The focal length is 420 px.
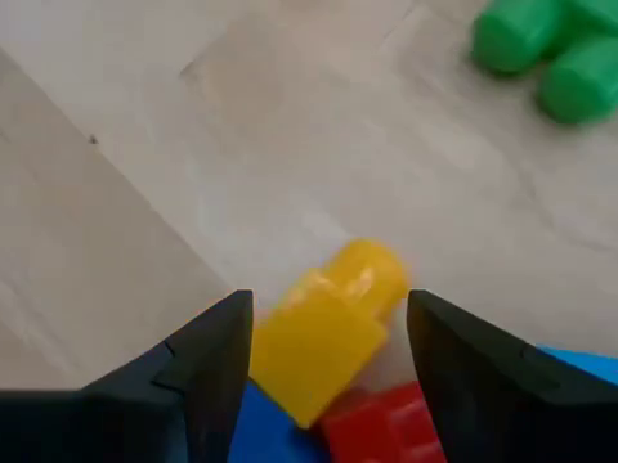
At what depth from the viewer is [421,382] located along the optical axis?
9.7cm

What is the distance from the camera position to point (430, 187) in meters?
0.163

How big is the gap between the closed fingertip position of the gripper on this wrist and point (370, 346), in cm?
2.4

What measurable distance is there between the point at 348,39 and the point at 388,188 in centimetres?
6.9

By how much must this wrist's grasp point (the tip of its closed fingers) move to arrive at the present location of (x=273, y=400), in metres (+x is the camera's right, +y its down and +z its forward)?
(-0.016, 0.031, 0.012)

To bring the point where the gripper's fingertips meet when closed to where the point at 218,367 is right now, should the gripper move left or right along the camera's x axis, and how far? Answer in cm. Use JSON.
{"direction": "left", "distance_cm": 2.2}

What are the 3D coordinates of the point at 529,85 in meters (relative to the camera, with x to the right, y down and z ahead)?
(0.088, -0.058, 0.168)

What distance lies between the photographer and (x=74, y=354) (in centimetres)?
16.0

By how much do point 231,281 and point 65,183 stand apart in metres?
0.087

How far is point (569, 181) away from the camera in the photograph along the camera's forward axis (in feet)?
0.523

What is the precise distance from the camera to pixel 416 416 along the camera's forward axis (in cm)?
11.9

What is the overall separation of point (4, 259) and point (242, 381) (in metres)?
0.141

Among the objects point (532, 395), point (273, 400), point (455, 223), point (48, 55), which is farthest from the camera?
point (48, 55)

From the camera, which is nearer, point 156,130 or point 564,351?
point 564,351

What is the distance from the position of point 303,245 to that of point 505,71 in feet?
0.337

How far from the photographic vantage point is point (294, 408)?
0.120m

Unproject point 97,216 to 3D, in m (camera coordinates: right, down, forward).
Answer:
(-0.089, -0.006, 0.171)

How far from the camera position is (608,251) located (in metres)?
0.153

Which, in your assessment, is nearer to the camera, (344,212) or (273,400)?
(273,400)

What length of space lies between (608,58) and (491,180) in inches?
2.05

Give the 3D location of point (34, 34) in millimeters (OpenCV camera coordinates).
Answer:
(-132, -95, 192)

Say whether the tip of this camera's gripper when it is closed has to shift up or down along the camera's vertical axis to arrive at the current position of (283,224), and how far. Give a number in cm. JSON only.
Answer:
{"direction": "up", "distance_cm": 2.2}

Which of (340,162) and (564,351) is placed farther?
(340,162)

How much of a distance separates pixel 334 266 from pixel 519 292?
0.072 meters

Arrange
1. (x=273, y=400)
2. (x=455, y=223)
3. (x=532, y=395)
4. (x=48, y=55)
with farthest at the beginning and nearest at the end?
(x=48, y=55)
(x=455, y=223)
(x=273, y=400)
(x=532, y=395)

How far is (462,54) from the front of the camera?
6.81 inches

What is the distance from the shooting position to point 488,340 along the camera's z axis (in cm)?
7.7
